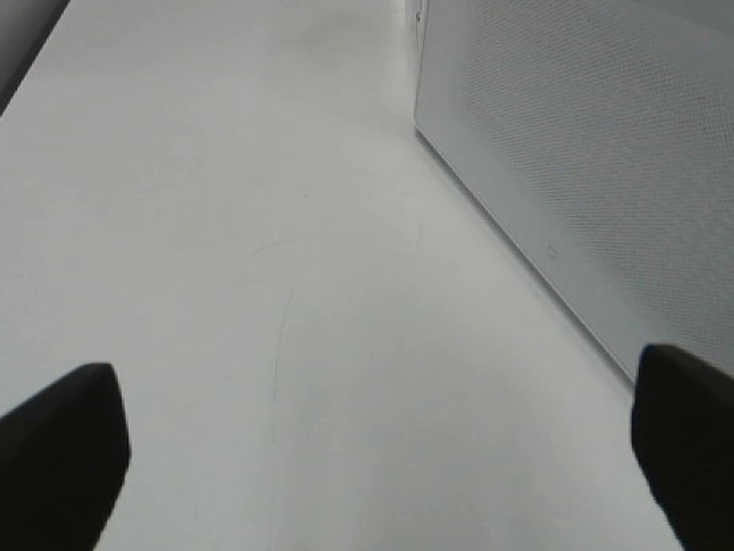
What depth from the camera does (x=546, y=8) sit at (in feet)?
1.178

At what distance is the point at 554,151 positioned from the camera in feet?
1.292

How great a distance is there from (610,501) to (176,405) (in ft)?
0.814

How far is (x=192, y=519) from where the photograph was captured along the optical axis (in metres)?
0.348

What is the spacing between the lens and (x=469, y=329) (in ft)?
1.394

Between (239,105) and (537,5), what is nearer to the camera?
(537,5)

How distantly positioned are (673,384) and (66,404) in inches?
3.77

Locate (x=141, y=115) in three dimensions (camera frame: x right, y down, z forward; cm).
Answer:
(-18.9, -13.4, 55.0)

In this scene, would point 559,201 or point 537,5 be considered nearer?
point 537,5

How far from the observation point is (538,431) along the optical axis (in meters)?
0.382

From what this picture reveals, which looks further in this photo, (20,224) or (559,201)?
(20,224)

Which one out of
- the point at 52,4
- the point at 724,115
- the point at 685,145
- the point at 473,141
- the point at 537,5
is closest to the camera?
the point at 724,115

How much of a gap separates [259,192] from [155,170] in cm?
8.4

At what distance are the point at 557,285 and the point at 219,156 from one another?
0.912ft

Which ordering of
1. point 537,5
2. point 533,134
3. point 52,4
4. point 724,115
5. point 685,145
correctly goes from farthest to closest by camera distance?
1. point 52,4
2. point 533,134
3. point 537,5
4. point 685,145
5. point 724,115

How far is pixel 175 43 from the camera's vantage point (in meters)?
0.617

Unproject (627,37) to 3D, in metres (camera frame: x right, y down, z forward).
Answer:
(0.128, -0.117, 0.317)

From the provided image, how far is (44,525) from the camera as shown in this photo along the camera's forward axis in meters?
0.097

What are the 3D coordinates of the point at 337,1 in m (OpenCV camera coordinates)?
(-0.031, -0.282, 0.670)

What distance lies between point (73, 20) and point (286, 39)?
0.207 metres

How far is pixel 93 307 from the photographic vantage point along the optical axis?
42.8cm

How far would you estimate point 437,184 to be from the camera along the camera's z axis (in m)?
0.507

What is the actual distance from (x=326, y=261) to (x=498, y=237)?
0.417ft
